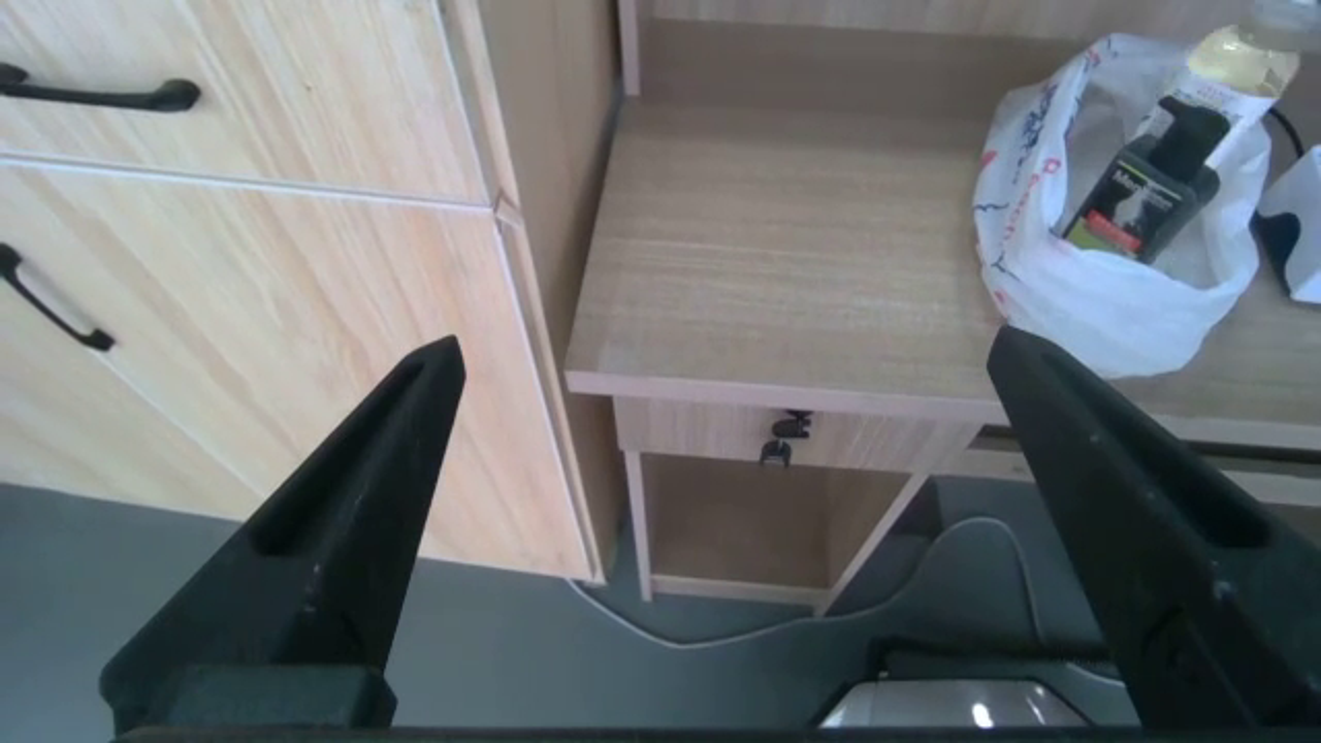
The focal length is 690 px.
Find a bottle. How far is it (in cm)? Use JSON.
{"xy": [1158, 184], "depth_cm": 44.5}
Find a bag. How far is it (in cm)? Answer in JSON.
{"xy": [1130, 312], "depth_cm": 41.0}
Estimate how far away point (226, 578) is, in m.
0.078
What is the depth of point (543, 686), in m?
0.985
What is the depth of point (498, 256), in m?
0.437
